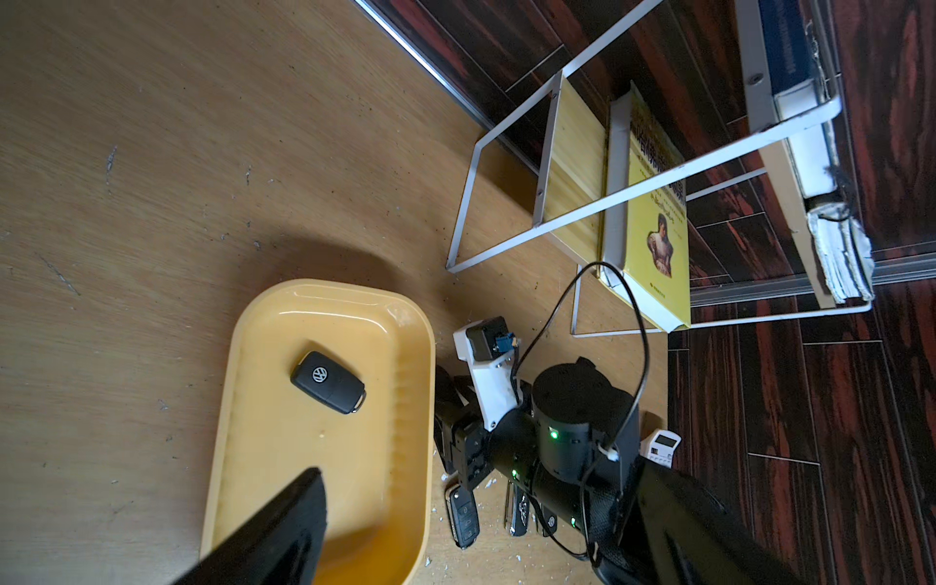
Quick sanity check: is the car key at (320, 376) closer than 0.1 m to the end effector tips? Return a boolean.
False
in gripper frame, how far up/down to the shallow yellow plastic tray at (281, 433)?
Down by 0.151 m.
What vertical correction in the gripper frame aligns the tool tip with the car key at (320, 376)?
Down by 0.114 m.
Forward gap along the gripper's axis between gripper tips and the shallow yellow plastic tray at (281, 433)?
0.150 m.
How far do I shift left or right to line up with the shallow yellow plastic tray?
Left by 0.181 m.
